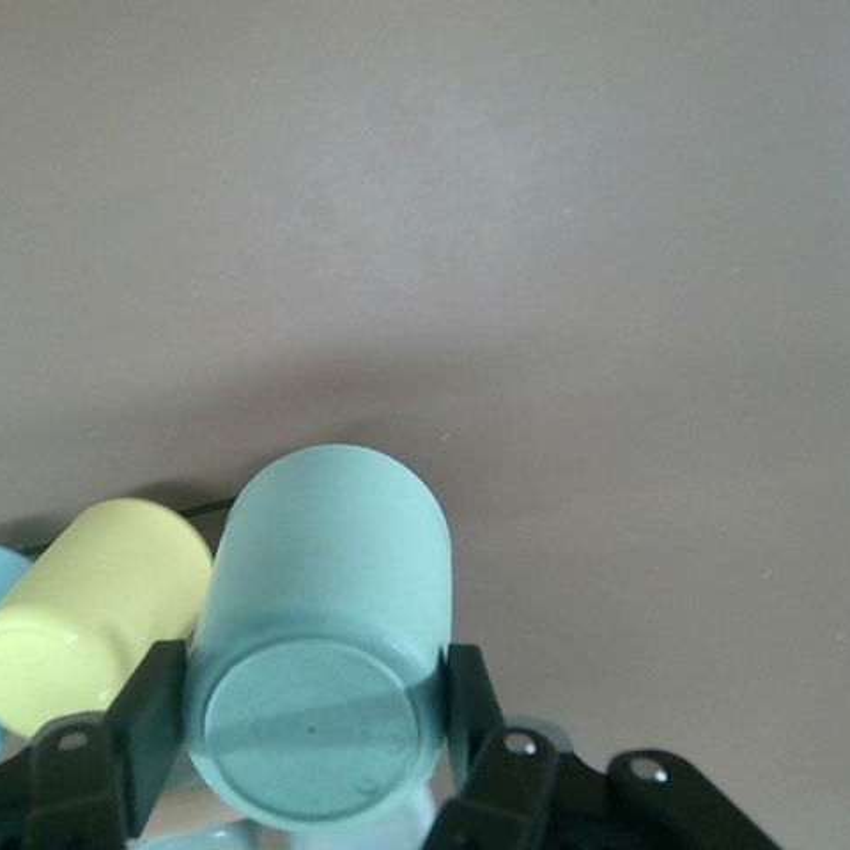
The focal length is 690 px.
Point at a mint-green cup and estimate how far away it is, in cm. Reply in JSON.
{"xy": [326, 656], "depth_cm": 13.5}
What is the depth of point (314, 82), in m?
0.35
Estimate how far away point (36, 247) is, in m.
0.36
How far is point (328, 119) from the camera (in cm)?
35.3
